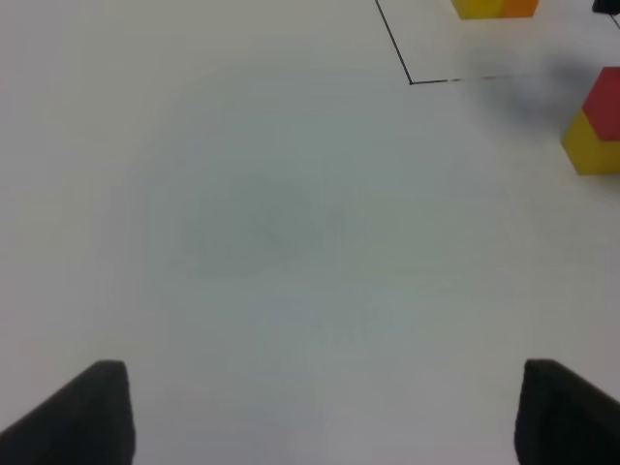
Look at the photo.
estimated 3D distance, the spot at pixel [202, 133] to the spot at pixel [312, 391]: 226 mm
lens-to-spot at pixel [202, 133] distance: 467 mm
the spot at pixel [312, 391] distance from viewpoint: 346 mm
